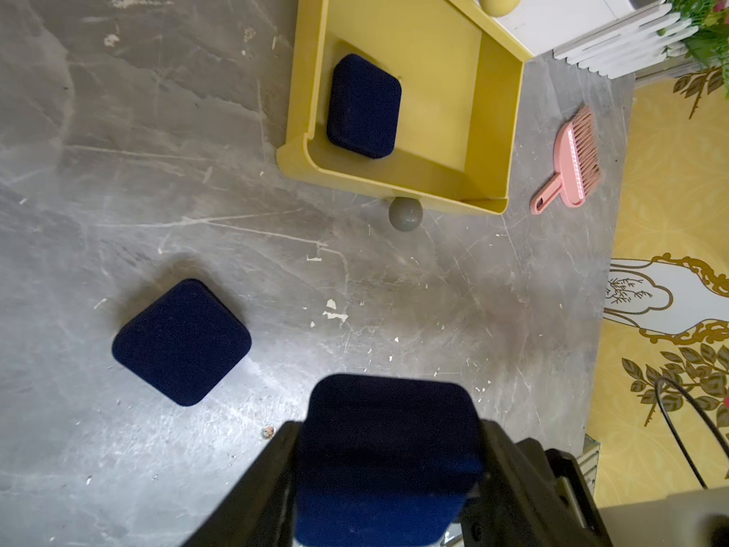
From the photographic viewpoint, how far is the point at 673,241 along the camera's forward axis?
0.543 metres

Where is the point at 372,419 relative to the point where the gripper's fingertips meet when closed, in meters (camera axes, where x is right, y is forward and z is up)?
(-0.004, -0.013, 0.011)

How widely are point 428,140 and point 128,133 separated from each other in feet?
0.751

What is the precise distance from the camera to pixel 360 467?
7.4 centimetres

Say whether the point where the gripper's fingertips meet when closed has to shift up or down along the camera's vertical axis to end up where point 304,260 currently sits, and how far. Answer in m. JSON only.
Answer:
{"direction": "up", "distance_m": 0.058}

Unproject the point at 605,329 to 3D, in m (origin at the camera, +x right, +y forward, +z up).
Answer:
(0.525, 0.633, -0.114)

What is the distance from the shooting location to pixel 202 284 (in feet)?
0.656

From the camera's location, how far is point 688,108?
52.5 cm

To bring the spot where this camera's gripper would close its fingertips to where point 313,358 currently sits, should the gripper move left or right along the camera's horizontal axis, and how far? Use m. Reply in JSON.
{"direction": "left", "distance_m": 0.048}

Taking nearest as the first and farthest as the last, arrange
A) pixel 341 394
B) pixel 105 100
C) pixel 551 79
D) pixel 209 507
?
pixel 341 394, pixel 105 100, pixel 209 507, pixel 551 79

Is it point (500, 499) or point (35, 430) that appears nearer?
point (500, 499)

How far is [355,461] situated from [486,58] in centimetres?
35.6

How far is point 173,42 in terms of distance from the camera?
0.187m

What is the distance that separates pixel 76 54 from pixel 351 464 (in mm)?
229

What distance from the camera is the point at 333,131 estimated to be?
0.724ft

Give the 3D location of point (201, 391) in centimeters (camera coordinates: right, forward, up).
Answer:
(-9.9, 19.5, -6.7)

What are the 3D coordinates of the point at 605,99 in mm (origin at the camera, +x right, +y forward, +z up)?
(415, 491, 279)

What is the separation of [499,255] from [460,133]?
15.2 cm

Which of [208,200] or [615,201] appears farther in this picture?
[615,201]

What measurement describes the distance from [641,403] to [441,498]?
0.756m

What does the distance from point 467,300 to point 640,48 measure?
41.1cm

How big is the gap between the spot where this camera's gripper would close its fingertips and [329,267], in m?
0.172

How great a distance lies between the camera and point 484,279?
0.367 metres

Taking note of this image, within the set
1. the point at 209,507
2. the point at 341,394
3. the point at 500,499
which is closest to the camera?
the point at 500,499

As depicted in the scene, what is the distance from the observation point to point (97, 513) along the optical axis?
196 mm

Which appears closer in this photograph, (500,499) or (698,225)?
(500,499)

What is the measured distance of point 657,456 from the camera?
558 millimetres
